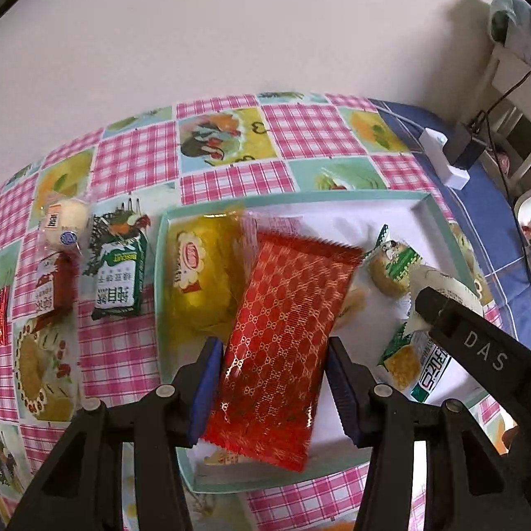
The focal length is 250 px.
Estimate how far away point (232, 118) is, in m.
0.297
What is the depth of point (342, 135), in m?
0.311
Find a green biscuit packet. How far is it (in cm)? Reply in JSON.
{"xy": [119, 276], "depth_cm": 18.4}
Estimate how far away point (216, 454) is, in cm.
13.2
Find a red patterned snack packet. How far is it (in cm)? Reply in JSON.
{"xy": [264, 412], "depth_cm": 10.3}
